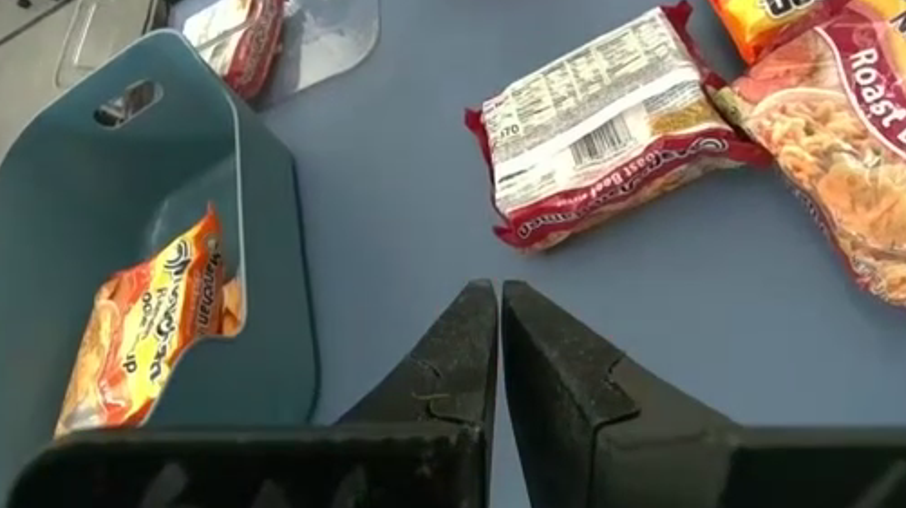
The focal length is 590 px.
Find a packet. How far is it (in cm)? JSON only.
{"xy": [603, 132], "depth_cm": 28.8}
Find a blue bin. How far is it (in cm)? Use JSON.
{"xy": [103, 188], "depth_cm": 46.8}
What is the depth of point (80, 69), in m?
0.48
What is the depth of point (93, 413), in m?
0.31
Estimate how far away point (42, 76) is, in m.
2.88
